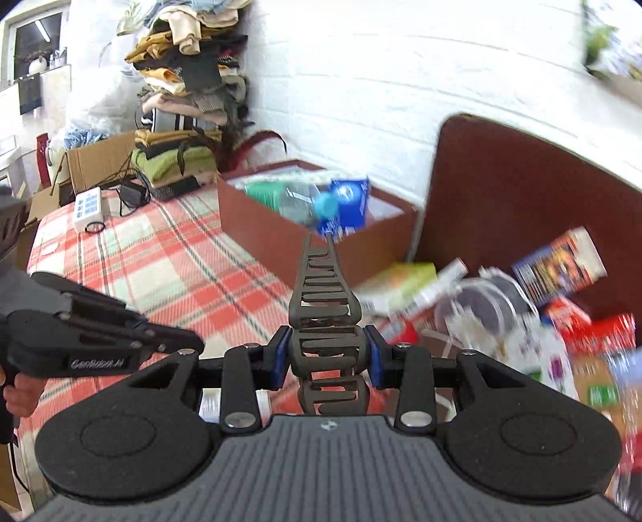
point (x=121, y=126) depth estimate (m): 0.820
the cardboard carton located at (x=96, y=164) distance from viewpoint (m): 0.751
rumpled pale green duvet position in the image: not in this picture
